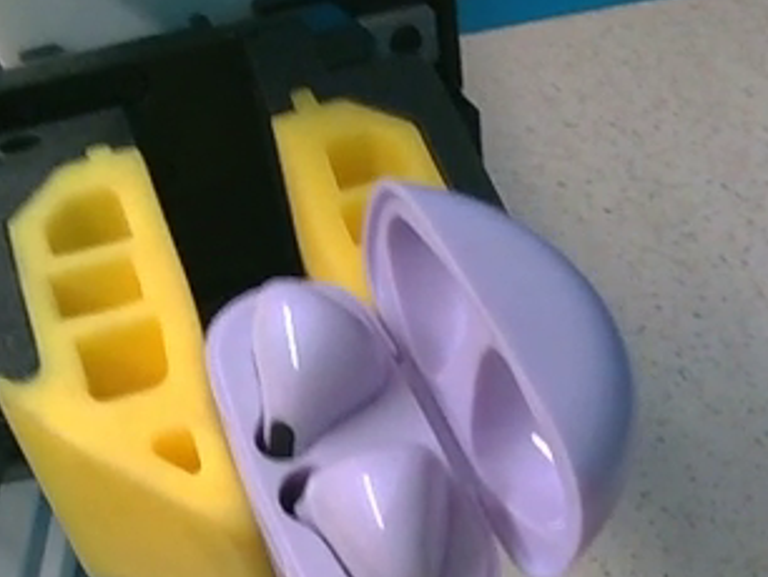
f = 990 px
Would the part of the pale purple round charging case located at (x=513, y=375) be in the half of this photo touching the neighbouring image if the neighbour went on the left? No
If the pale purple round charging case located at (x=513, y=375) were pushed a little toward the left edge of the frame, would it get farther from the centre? No
